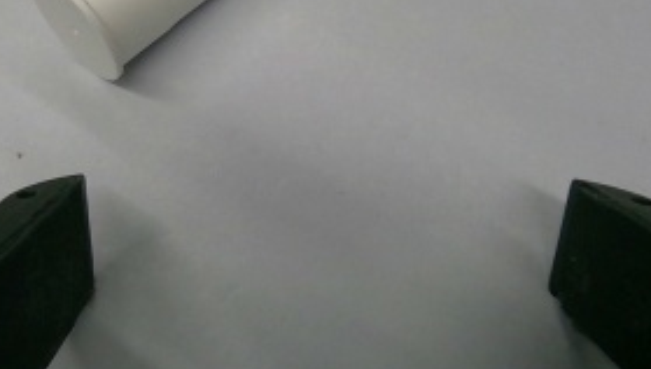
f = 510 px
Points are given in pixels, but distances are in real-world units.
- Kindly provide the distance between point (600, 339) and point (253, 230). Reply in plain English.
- About 0.060 metres.
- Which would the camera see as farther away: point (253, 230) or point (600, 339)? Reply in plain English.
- Point (253, 230) is farther.
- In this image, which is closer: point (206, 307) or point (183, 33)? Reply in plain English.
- Point (206, 307), I think.
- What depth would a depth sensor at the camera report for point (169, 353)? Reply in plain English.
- Estimated at 0.090 metres.
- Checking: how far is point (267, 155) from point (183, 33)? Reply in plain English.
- Roughly 0.040 metres.
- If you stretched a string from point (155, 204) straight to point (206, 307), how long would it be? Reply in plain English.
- Roughly 0.024 metres.
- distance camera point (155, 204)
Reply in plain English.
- It's roughly 0.102 metres from the lens.
